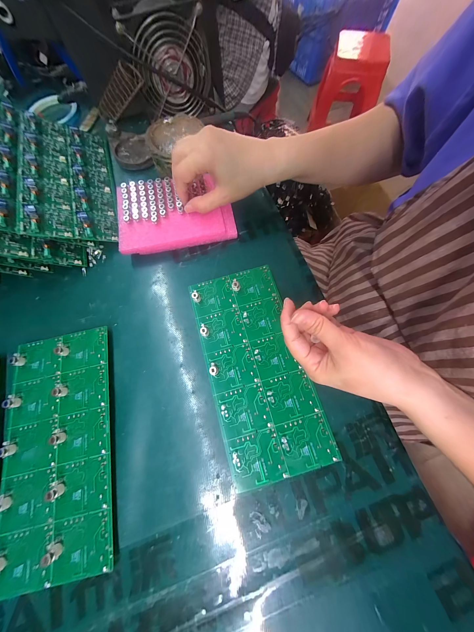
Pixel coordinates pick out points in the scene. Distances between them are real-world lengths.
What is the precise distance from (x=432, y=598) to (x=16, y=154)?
0.648 meters

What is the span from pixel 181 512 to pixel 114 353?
17.9 cm

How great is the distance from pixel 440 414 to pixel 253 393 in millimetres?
151

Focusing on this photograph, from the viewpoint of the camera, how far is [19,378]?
0.234 m

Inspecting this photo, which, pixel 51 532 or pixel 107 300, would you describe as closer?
pixel 51 532

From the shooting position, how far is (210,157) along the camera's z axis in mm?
228

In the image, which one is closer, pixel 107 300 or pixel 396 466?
pixel 396 466

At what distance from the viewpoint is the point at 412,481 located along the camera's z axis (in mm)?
199

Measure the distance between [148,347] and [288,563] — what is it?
0.247 m

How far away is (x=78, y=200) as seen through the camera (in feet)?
0.950

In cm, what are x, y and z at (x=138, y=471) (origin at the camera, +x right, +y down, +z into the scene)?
(-9.9, 15.7, 20.8)

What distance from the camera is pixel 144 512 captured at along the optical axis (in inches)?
7.80

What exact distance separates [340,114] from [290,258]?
1.793 meters

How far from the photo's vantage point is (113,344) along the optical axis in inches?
9.93

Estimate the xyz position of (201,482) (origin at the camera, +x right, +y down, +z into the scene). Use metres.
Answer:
(-0.035, 0.165, 0.204)

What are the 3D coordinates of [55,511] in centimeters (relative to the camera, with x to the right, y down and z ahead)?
(-17.1, 18.3, 19.3)

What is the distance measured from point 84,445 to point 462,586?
1.188 feet

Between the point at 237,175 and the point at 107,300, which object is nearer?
the point at 237,175

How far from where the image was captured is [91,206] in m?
0.296

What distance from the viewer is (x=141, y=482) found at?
0.673ft

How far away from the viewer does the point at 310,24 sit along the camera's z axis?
24.91 inches
